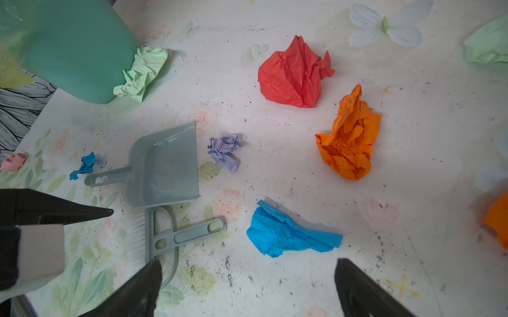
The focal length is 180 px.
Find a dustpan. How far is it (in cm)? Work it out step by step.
Position in the image: (159, 174)
Edges: (136, 141), (154, 206)
Apparent span = sqrt((154 - 136)^2 + (206 - 141)^2) = 67 px
Physical span ≈ 11.2 cm
Depth = focal length * physical span / apparent span = 180 * 11.2 / 67 = 30.1 cm
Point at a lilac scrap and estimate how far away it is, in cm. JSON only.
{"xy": [221, 147], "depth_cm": 25.1}
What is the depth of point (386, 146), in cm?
20.7
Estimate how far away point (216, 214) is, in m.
0.248
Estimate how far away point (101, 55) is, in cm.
35.6
